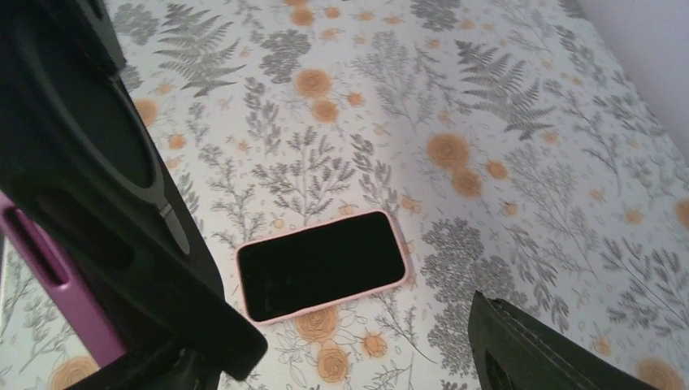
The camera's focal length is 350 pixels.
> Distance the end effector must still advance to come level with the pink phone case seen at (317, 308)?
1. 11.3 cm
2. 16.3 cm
2
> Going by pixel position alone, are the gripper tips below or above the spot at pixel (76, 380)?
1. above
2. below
1
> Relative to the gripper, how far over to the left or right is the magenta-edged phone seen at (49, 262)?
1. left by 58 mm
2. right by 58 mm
1
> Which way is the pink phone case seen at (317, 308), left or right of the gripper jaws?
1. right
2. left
2
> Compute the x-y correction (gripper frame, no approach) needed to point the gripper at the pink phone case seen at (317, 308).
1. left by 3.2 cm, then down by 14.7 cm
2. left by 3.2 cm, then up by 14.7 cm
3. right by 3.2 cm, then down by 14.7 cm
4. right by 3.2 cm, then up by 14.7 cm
1
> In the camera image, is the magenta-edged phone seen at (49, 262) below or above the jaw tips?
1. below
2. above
2
